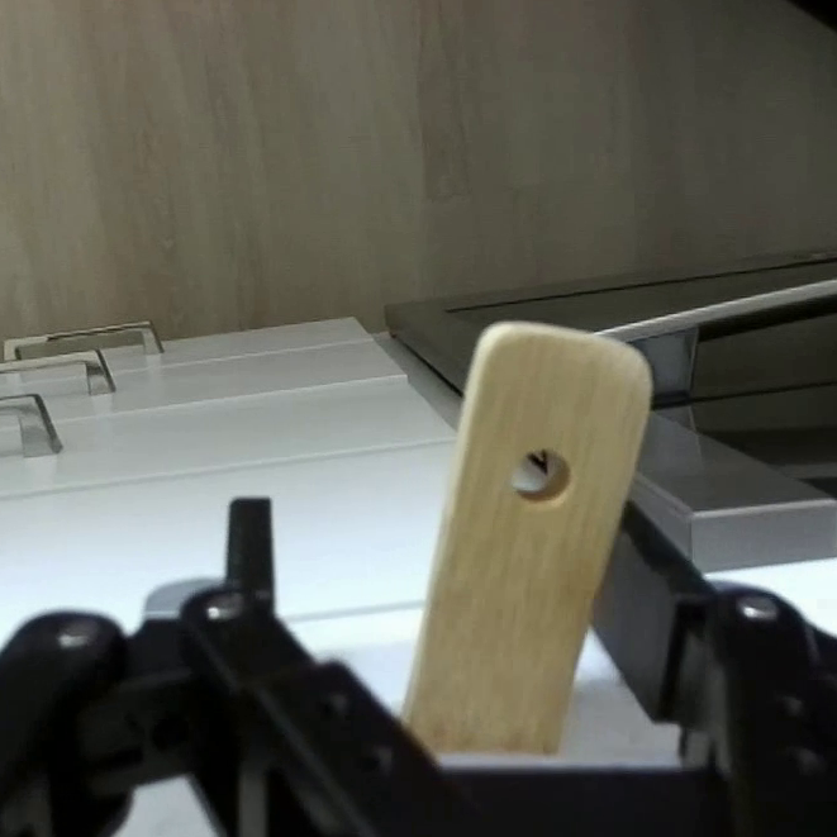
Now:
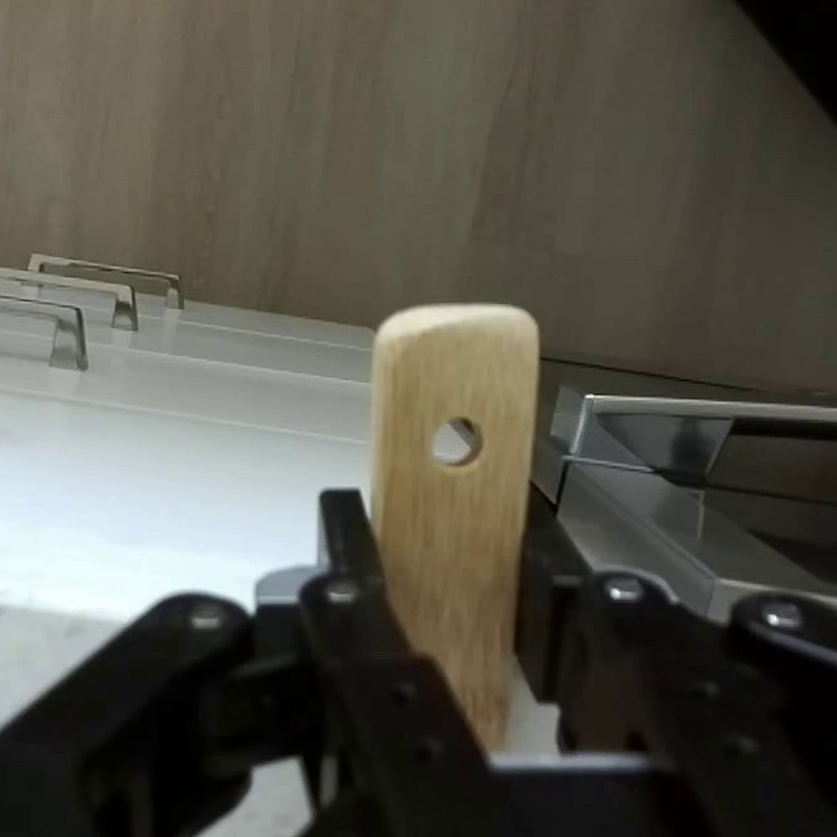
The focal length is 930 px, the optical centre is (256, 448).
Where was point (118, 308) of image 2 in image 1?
[92, 374]
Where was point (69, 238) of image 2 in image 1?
[41, 311]
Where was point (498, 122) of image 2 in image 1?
[421, 78]
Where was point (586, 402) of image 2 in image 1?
hidden
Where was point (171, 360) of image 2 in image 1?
[147, 413]
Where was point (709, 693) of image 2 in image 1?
on the gripper
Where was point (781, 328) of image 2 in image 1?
[764, 197]
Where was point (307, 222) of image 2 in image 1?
[263, 230]
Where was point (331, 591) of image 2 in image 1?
on the gripper
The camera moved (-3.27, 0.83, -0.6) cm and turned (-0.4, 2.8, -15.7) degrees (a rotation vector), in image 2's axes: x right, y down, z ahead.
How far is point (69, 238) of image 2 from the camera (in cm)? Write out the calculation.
Same point in image 1: (41, 311)
Lens distortion: small
Corrected for the turn = (41, 311) rotated by (0.4, -2.8, 15.7) degrees = (40, 243)
Shift in x = 40 - 69 = -29 px
Pixels from centre = 40 - 256 = -216 px
Depth = (focal length × move right - pixels from centre × move ahead) / shift = (930 × (-3.27) - (-216) × (-0.6)) / (-29) = (-3041.1 - 129.6) / (-29) = -3170.7 / (-29) = 109.3 cm
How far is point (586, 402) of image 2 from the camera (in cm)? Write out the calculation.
Same point in image 1: hidden, so can't triangulate
Depth ≈ 38.7 cm
